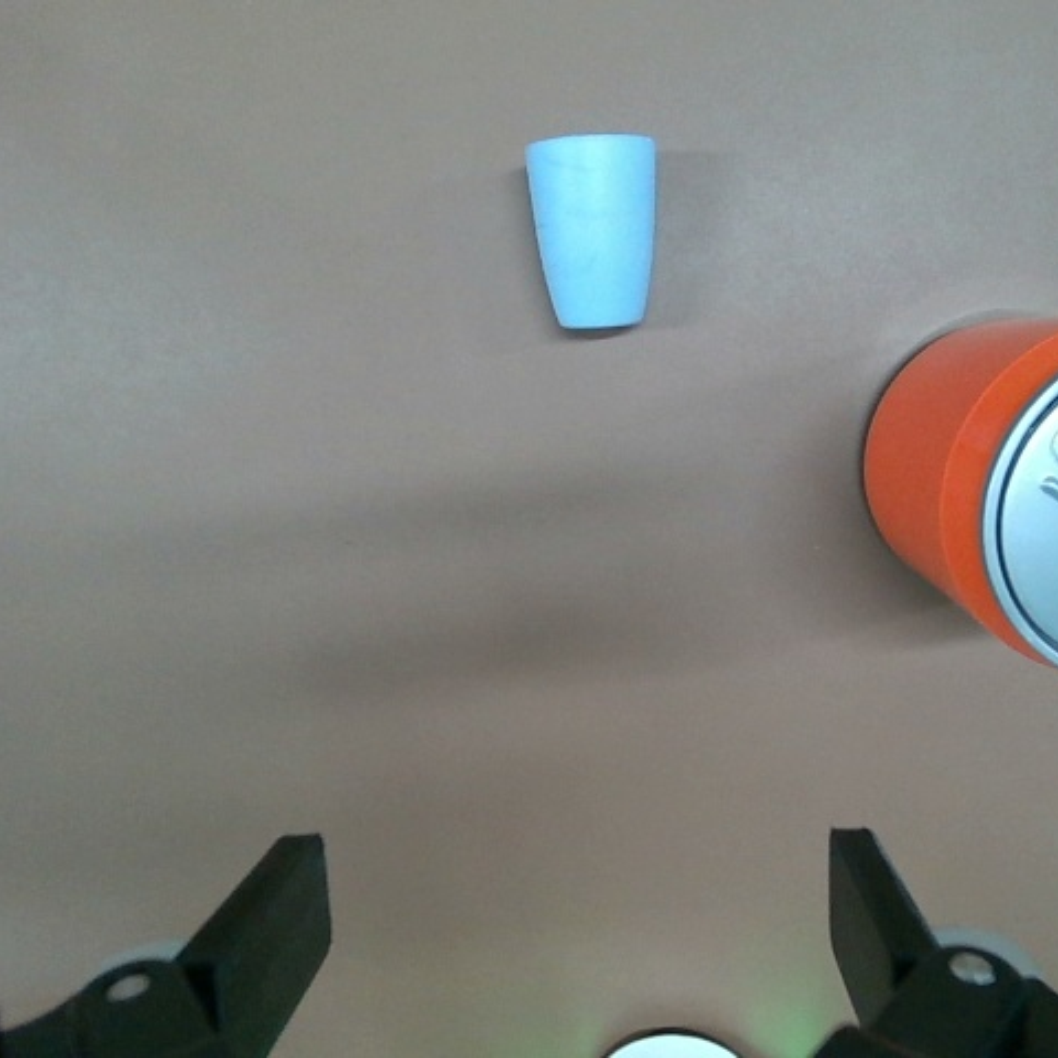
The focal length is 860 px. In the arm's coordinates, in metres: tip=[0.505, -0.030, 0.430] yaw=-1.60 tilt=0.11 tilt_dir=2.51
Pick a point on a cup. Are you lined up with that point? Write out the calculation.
Cup: pixel (589, 181)
Where the gripper would land: (652, 490)
Error right in the image ≈ -0.030 m
Error up in the image ≈ 0.187 m
Image right, in the arm's axes = (cos(yaw), sin(yaw)) = (cos(-1.60), sin(-1.60)) = (-0.029, -1.000)
Image up, in the arm's axes = (-sin(yaw), cos(yaw)) = (1.000, -0.029)
Move = error right × image right + error up × image up = -0.030 × (-0.029, -1.000) + 0.187 × (1.000, -0.029) = (0.188, 0.025) m
New position = tip + move = (0.505, -0.030) + (0.188, 0.025) = (0.693, -0.005) m
Length of the move = √(0.188² + 0.025²) = 0.190 m
Lined up (within 0.02 m)? 0.190 ≥ 0.02, so no
